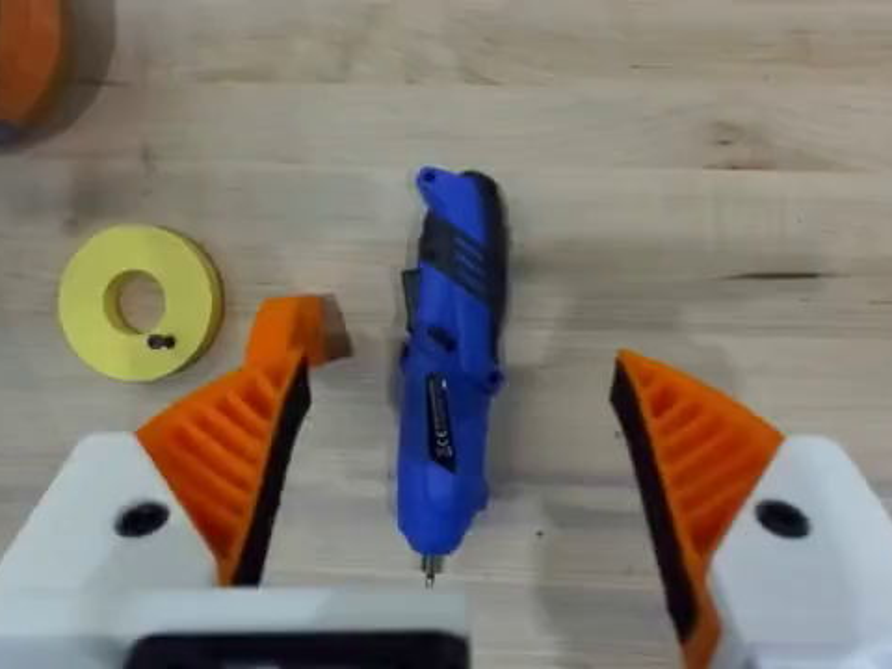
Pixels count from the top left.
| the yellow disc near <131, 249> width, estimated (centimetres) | 9.1 |
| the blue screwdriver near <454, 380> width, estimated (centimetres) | 5.3 |
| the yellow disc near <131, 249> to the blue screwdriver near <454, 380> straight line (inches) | 7.7 |
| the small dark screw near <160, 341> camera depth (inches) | 14.5 |
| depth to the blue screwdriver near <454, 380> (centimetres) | 34.7 |
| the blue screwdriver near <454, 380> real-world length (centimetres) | 19.9 |
